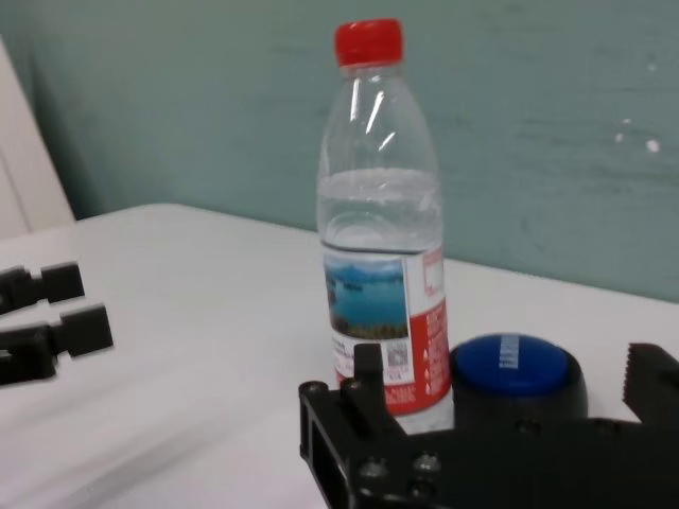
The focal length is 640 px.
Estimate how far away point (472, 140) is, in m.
0.598
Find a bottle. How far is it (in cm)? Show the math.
Location: (380, 202)
Opposite edges: (319, 230), (441, 223)
Size in pixels = √((441 - 319)² + (230 - 223)²) = 122 px
True size ≈ 6.0 cm
Depth = focal length × true size / size in pixels = 640 × 6.0 / 122 = 31.5 cm
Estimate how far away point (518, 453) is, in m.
0.112
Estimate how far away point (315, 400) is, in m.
0.144
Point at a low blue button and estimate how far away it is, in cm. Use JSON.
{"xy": [510, 365], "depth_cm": 36.3}
